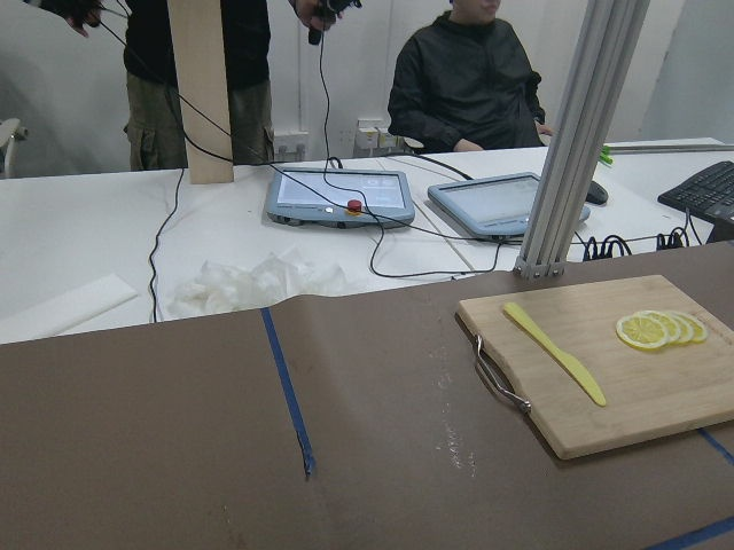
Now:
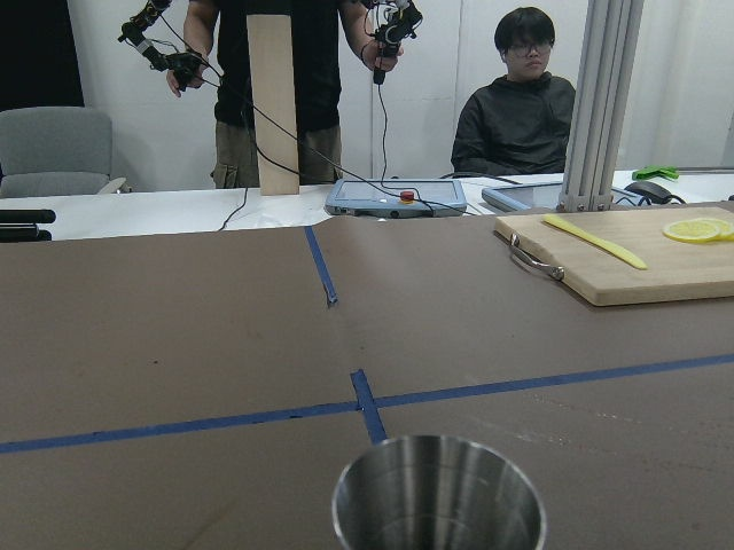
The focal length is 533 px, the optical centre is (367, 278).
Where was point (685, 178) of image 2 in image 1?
[618, 161]
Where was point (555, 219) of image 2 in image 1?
[516, 309]
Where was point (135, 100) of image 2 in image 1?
[19, 13]
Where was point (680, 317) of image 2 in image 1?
[635, 473]
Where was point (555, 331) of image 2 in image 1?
[528, 506]
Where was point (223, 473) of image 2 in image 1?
out of view
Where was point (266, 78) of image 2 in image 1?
[192, 57]
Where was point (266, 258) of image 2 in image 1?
[227, 377]
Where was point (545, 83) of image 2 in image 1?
[490, 28]
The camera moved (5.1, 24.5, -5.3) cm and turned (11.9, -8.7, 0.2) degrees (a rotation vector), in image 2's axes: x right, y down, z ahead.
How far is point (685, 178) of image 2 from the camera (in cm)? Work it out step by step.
Same point in image 1: (618, 161)
Lens distortion: small
Corrected for the turn = (618, 161) rotated by (-11.9, 8.7, -0.2) degrees = (717, 267)
Shift in y = 267 − 178 = 89 px
Pixels from centre = 267 − 278 = -11 px
Depth = (focal length × move down − pixels from centre × move ahead) / shift = (533 × 24.5 − (-11) × (-5.3)) / 89 = (13058.5 − 58.3) / 89 = 13000.2 / 89 = 146.1 cm
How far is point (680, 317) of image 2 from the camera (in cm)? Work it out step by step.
Same point in image 1: (635, 473)
Lens distortion: small
Corrected for the turn = (635, 473) rotated by (-11.9, 8.7, -0.2) degrees = (787, 639)
Shift in y = 639 − 317 = 322 px
Pixels from centre = 639 − 278 = 361 px
Depth = (focal length × move down − pixels from centre × move ahead) / shift = (533 × 24.5 − 361 × (-5.3)) / 322 = (13058.5 − (-1913.3)) / 322 = 14971.8 / 322 = 46.5 cm
